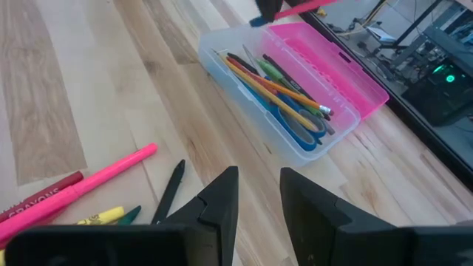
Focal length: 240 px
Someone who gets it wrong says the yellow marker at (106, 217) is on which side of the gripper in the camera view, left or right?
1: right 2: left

1

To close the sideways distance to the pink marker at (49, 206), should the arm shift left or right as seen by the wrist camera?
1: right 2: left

2

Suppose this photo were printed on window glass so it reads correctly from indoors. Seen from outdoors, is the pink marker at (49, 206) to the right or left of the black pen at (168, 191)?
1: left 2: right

2

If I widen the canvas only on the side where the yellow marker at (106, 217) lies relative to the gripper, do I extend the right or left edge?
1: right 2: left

2

